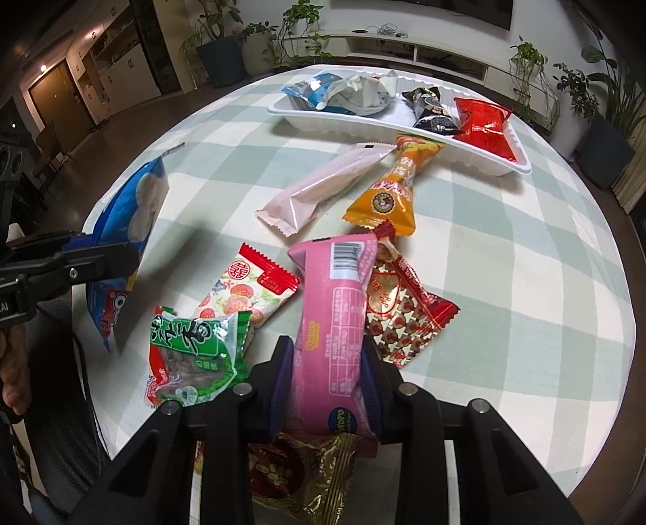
Range to the pink plastic bar wrapper at (335, 331)? Answer in centimeters.
9.5
Need depth of the spot at (177, 366) from the camera. Answer in centimeters.
10.7
At what distance from the camera does the red-and-gold star-printed packet at (408, 319) appear? Answer in centimeters.
11.5
At what distance from the camera does the gold foil packet at (307, 473) appear? Answer in centimeters.
7.8
The spot at (330, 456) is how far from the camera? Answer in centimeters.
7.8
Is the spot at (226, 150) or the spot at (255, 329) the nearer one?
spot at (255, 329)
Report the depth value at the spot at (349, 119). Answer in centimeters.
19.5
